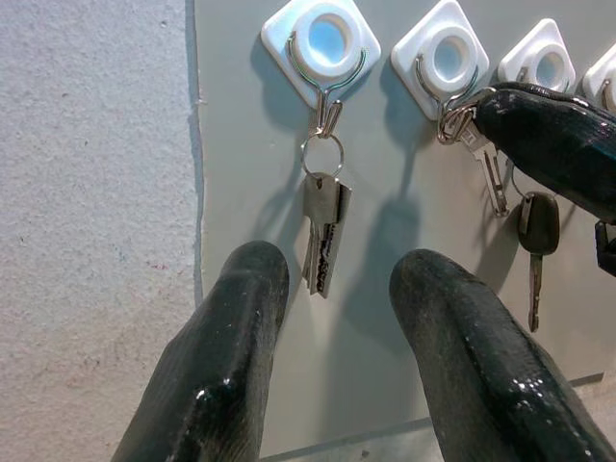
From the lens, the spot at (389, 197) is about 7.5 in away.
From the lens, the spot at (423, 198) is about 7.8 in away.
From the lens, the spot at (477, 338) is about 2.5 in away.
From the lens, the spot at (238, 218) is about 6.7 in away.
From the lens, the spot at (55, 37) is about 5.4 in away.
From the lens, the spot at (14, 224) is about 5.7 in away.
